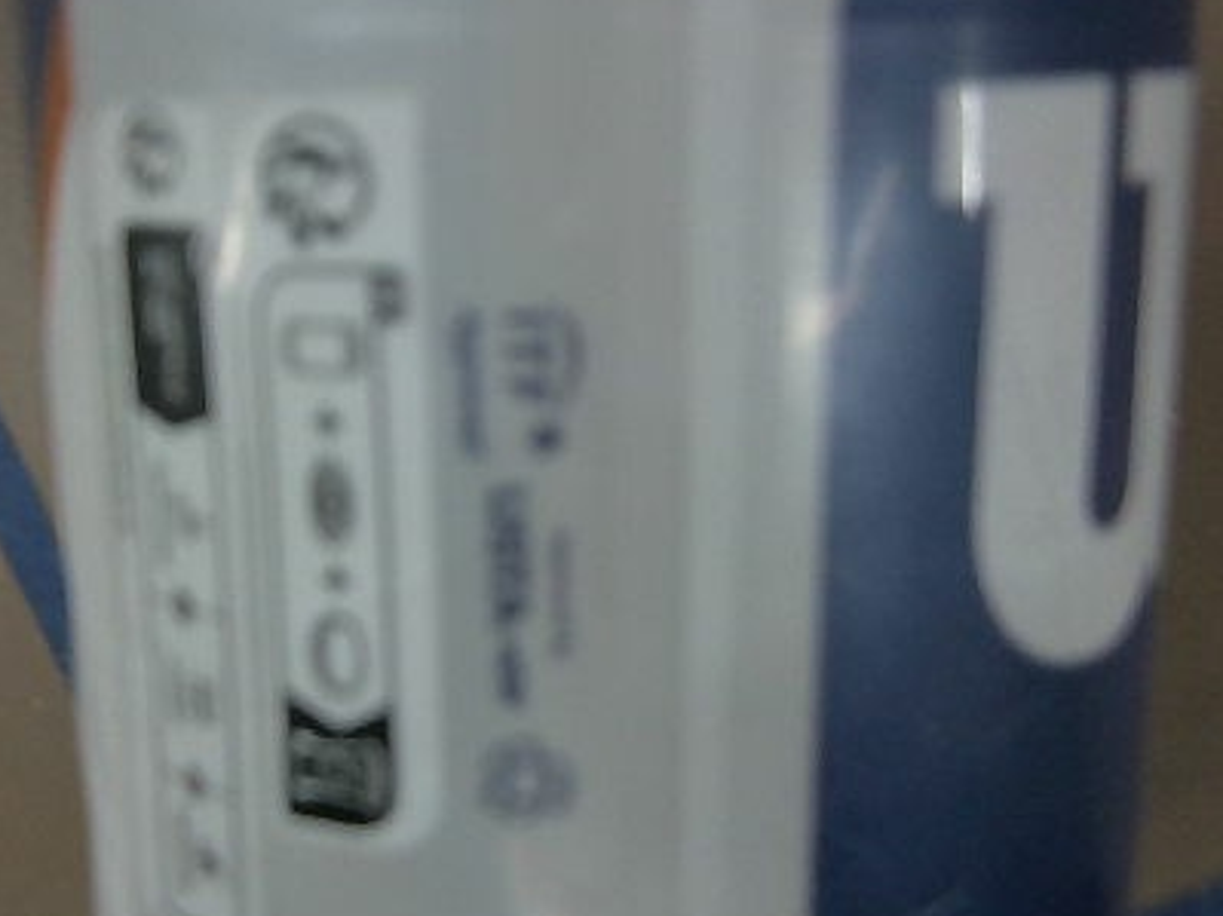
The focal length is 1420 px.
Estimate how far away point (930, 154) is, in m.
0.085
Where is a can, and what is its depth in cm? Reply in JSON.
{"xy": [620, 93], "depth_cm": 8.1}
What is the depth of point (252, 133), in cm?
8.5
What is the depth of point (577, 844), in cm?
9.1
